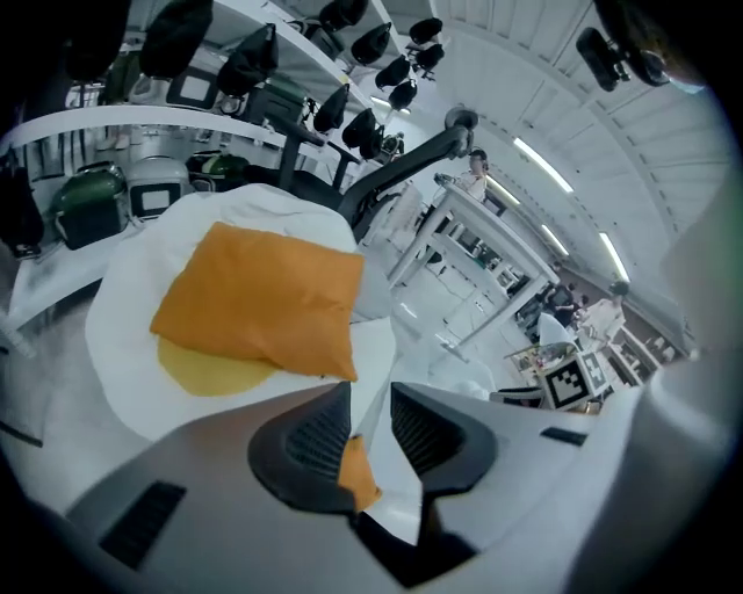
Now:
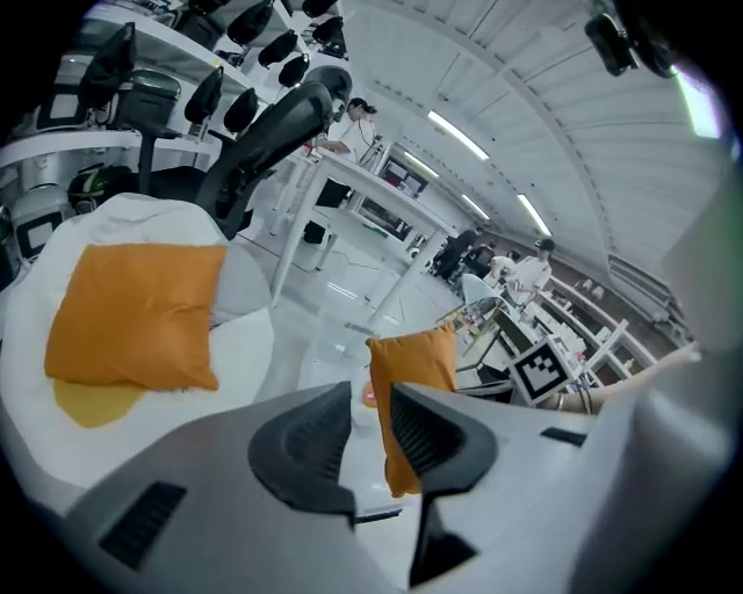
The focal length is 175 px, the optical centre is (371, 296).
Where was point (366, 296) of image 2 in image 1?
[444, 318]
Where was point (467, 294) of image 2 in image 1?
[542, 335]
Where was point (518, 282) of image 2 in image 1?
[593, 329]
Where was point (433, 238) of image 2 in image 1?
[537, 280]
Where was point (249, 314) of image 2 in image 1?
[376, 320]
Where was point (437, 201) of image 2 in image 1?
[515, 229]
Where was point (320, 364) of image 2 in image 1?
[406, 375]
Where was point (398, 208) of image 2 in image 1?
[512, 249]
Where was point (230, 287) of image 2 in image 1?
[366, 293]
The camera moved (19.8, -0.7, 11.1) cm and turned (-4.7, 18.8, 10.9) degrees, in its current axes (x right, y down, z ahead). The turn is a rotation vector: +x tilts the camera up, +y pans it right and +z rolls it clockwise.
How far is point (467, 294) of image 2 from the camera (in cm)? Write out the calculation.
Match in image 1: (542, 335)
Lens distortion: too large to triangulate
Estimated depth ≈ 161.5 cm
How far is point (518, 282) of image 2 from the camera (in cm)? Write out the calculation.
Match in image 1: (593, 329)
Lens distortion: too large to triangulate
Estimated depth ≈ 157.0 cm
